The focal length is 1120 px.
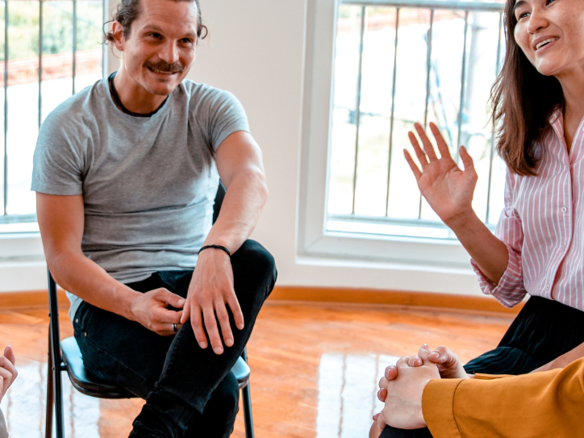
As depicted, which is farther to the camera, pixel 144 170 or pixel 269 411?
pixel 269 411

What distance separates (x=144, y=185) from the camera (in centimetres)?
239

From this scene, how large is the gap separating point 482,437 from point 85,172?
3.85 ft

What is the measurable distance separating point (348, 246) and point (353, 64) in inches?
27.3

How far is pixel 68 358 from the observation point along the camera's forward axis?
2253 millimetres

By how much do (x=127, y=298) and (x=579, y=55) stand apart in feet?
3.18

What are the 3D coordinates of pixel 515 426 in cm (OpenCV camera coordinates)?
(27, 26, 144)

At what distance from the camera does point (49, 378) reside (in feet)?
7.70

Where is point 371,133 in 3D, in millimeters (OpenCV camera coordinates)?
(302, -335, 4419)

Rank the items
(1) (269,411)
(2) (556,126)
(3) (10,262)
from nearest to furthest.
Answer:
(2) (556,126) → (1) (269,411) → (3) (10,262)

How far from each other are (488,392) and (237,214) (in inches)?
37.2

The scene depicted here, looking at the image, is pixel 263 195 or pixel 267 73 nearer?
pixel 263 195

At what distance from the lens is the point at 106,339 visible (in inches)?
87.2

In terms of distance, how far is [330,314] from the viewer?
415 cm

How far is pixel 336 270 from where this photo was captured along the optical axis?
4.26 m

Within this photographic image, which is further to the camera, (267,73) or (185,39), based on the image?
(267,73)

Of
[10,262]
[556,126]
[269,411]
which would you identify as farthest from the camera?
[10,262]

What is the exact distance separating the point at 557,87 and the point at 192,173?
2.53 feet

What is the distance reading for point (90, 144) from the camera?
2.35m

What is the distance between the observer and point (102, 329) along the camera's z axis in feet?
7.33

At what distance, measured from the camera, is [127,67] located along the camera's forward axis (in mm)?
2388

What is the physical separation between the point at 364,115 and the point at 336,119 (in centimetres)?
13

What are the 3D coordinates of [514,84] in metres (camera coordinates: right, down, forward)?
(0.43, -0.26, 2.25)
